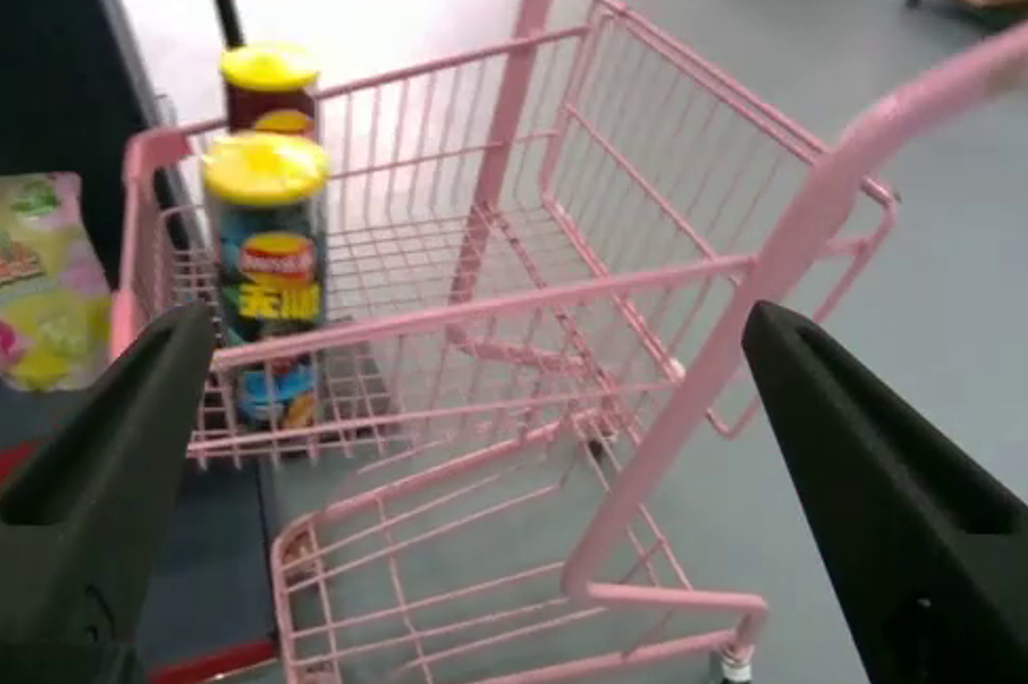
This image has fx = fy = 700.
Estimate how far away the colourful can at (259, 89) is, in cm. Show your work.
True size ≈ 5.7 cm
Opposite edges: (223, 88), (308, 91)
Apparent size = √((308 - 223)² + (91 - 88)²) = 85 px
Depth = focal length × true size / apparent size = 700 × 5.7 / 85 = 46.9 cm
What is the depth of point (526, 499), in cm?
110.9
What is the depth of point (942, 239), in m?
1.603
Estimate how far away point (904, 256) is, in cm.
157.2
